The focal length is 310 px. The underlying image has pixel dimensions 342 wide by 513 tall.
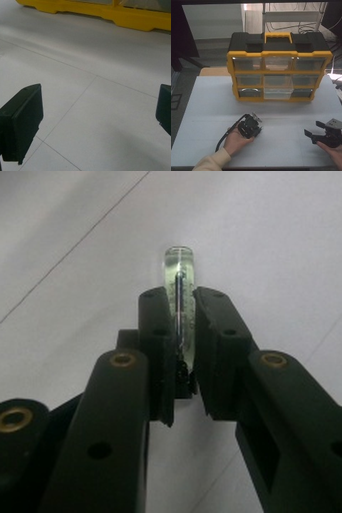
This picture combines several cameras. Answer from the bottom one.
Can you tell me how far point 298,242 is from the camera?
123mm

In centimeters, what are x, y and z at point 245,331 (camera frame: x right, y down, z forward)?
(2.0, -0.3, 8.6)

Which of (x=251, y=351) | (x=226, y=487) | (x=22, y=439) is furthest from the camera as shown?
(x=226, y=487)

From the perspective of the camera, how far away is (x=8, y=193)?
11.6cm

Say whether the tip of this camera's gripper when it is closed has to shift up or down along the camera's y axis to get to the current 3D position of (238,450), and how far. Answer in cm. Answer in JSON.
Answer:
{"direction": "down", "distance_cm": 4.2}

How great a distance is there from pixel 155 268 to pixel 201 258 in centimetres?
1.8

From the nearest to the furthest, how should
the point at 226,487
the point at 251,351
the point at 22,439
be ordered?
the point at 22,439, the point at 251,351, the point at 226,487

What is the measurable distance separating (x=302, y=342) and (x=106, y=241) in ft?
0.272

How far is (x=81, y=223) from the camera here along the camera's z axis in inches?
4.59

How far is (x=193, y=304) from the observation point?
102 millimetres

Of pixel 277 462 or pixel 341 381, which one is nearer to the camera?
pixel 277 462

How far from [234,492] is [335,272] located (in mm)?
90

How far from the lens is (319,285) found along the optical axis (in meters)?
0.121

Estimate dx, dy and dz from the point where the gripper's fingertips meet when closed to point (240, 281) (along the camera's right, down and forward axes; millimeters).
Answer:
(25, -18, 10)

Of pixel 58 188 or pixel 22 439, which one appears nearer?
pixel 22 439

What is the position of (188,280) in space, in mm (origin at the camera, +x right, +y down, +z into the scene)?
(6, -21, 103)

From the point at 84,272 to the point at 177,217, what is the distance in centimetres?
4.2

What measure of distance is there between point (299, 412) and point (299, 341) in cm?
6.1

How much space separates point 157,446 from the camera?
0.106 metres

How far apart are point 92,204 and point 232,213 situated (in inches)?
2.17

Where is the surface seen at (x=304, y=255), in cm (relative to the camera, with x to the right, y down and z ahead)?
(5.2, -3.4, 12.2)

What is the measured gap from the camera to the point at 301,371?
0.245 feet

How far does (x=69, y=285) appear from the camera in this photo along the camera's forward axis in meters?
0.112

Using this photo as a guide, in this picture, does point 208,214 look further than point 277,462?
Yes

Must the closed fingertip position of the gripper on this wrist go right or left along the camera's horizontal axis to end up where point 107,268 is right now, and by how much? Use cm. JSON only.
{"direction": "left", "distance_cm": 2.4}

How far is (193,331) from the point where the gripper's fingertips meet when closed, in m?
0.010

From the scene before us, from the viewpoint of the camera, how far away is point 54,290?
0.111m
